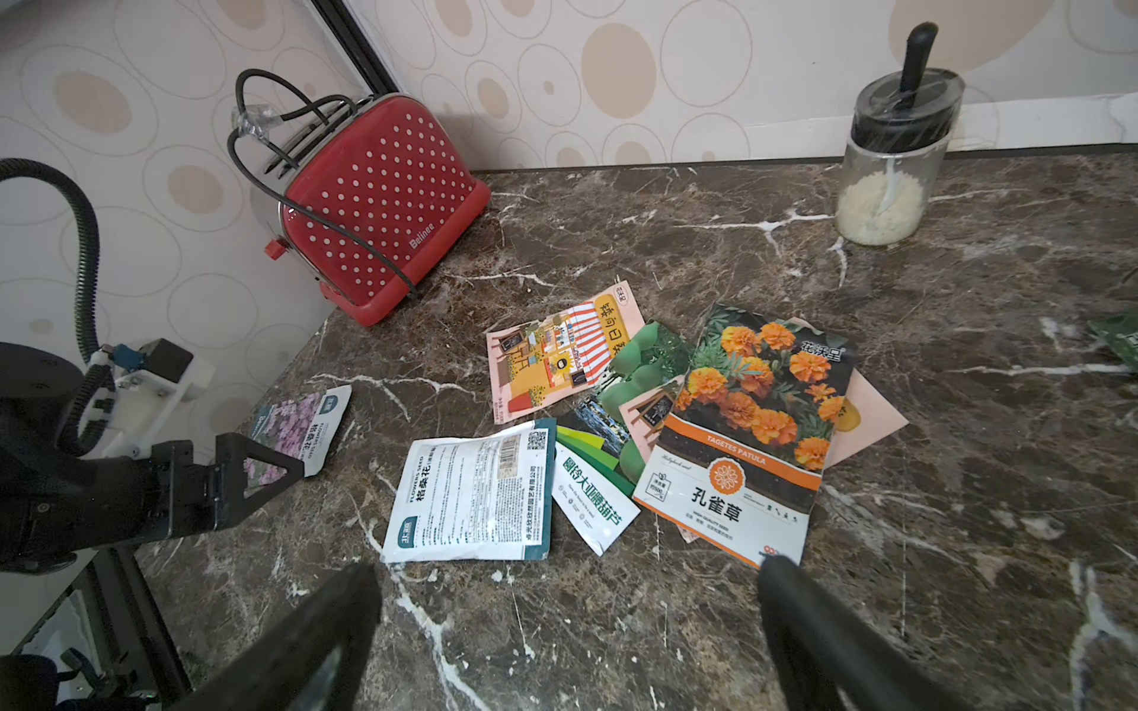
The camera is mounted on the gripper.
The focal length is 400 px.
<question>What size is the marigold packet along its longest edge? (Unit: inches) Just the number.</question>
<answer>7</answer>
<question>How far away does the marigold packet sit from the point where this was shot? (Unit: inches) Just the number.</question>
<answer>12</answer>
